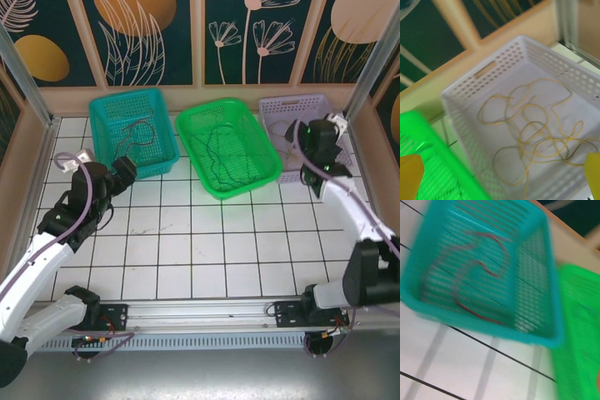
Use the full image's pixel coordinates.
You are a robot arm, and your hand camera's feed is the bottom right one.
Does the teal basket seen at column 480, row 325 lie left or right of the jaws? Left.
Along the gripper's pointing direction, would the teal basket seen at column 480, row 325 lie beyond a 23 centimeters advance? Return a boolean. False
